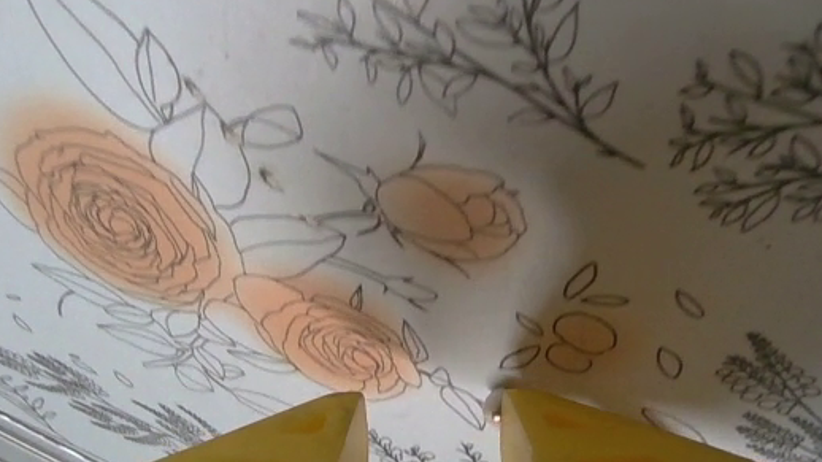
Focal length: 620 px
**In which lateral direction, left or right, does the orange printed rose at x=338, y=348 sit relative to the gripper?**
Left, no doubt.

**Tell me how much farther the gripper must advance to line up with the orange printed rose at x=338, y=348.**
It's 1.4 cm.

